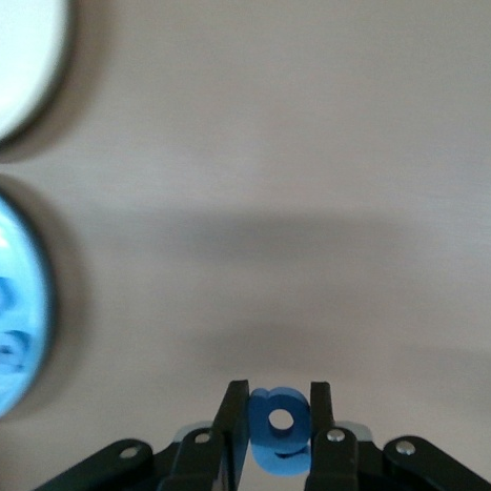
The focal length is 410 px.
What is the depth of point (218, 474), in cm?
9.9
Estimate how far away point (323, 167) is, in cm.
24.7
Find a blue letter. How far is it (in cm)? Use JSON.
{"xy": [280, 431], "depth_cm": 13.9}
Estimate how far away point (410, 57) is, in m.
0.232
